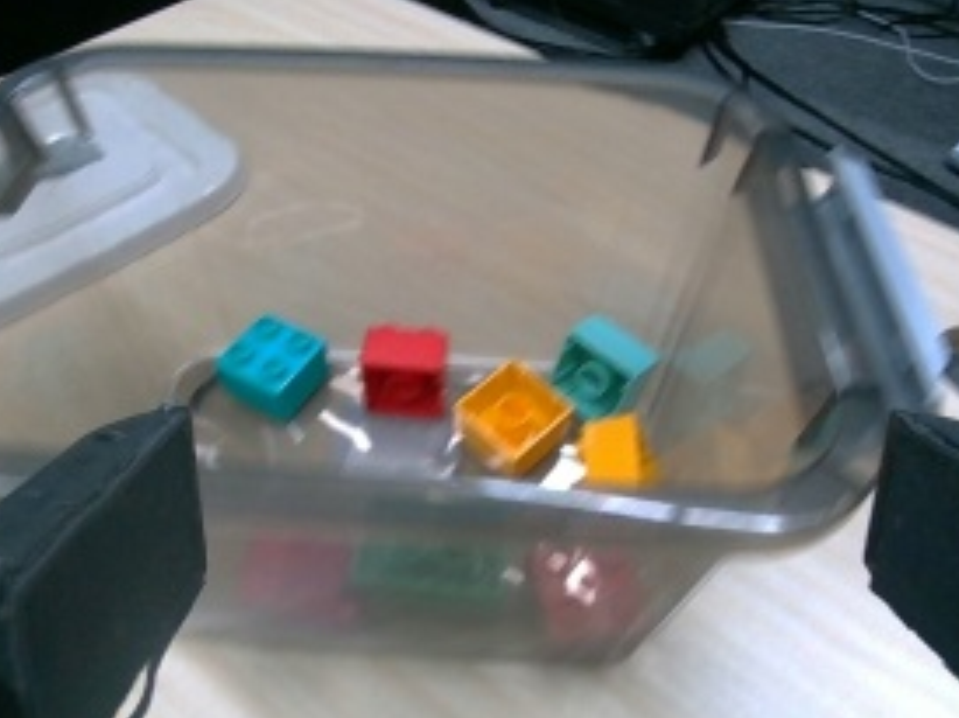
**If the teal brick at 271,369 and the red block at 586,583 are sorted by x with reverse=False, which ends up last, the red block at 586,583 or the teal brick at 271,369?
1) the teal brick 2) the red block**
2

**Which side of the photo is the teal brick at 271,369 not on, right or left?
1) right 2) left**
1

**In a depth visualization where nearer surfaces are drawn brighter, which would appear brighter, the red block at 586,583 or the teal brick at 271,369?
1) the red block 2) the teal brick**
1

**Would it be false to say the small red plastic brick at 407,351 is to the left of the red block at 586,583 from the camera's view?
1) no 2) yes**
1

